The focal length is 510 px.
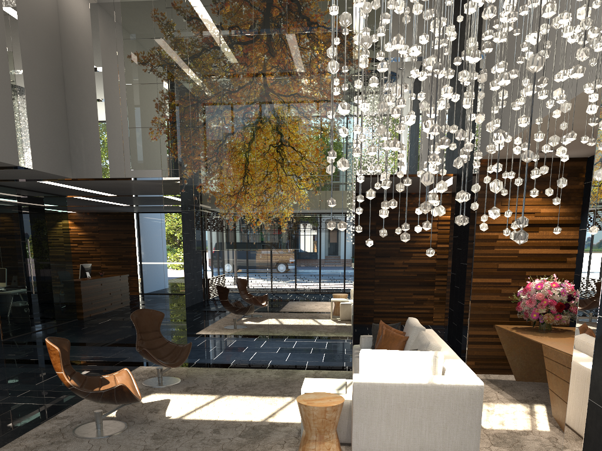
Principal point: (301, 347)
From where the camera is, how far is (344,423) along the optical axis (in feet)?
14.5

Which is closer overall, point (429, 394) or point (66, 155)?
point (429, 394)

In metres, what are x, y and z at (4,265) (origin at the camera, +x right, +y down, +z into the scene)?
(-5.46, -1.51, 9.33)

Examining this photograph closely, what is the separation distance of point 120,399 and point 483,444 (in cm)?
329

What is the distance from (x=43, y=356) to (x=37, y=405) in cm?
273

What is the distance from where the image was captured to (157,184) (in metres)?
9.05

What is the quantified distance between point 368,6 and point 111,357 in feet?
23.5

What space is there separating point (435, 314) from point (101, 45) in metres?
7.90

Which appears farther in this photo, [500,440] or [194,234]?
[194,234]

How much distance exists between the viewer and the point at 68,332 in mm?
10194

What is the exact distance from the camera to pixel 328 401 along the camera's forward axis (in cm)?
406

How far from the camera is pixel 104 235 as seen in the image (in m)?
17.3

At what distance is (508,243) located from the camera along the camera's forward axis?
653 cm

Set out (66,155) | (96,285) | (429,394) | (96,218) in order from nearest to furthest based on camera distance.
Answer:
(429,394) → (66,155) → (96,285) → (96,218)

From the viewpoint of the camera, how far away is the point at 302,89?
6.83 meters

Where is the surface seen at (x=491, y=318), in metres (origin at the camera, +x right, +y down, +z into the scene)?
(2.54, -0.38, 6.76)

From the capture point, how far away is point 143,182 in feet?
29.1

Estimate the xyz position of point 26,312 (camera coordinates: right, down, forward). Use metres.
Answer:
(-5.41, -0.68, 10.00)

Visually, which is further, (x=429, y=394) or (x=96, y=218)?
(x=96, y=218)

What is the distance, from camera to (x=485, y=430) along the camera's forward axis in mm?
4844

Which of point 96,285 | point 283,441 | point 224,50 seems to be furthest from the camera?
point 96,285

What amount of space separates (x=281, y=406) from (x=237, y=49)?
486 cm

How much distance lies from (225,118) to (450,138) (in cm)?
335
